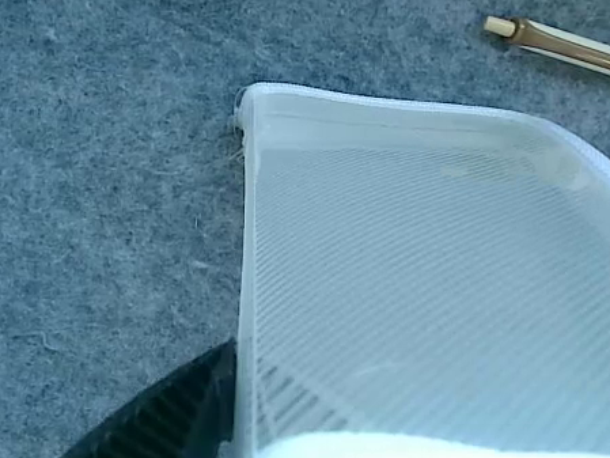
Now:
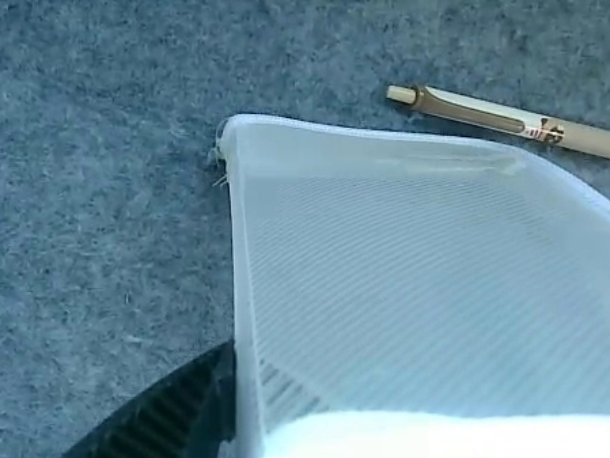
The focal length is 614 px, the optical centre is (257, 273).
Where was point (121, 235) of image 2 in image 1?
[195, 156]
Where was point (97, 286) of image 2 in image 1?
[165, 207]
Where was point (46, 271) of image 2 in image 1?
[115, 188]
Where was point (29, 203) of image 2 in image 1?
[102, 116]
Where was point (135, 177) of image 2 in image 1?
[214, 97]
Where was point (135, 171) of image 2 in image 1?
[215, 91]
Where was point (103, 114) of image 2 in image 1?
[187, 30]
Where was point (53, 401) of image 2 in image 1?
[110, 325]
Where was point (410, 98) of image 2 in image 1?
[509, 31]
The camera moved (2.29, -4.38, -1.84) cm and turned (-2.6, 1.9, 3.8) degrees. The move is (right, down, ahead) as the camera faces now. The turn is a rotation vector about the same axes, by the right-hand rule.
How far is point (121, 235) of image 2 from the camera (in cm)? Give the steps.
In image 1: (195, 156)
Lens distortion: small
Without the rotation = (195, 156) rotated by (2.6, -1.9, -3.8) degrees = (165, 131)
Parallax in y = 131 - 235 = -104 px
Pixels from centre = 131 - 273 = -142 px
Depth = (focal length × move down - pixels from centre × move ahead) / parallax = (614 × (-4.38) - (-142) × (-1.84)) / (-104) = (-2689.32 - 261.28) / (-104) = -2950.6 / (-104) = 28.4 cm
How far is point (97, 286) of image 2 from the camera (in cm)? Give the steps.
In image 1: (165, 207)
Lens distortion: small
Without the rotation = (165, 207) rotated by (2.6, -1.9, -3.8) degrees = (138, 185)
Parallax in y = 185 - 286 = -101 px
Pixels from centre = 185 - 273 = -88 px
Depth = (focal length × move down - pixels from centre × move ahead) / parallax = (614 × (-4.38) - (-88) × (-1.84)) / (-101) = (-2689.32 - 161.92) / (-101) = -2851.24 / (-101) = 28.2 cm
